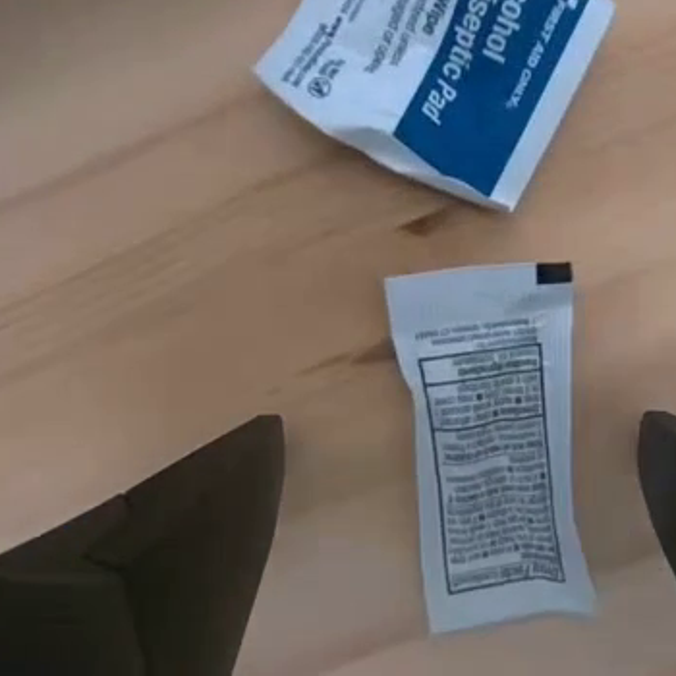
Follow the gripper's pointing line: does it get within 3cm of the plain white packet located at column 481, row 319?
Yep.
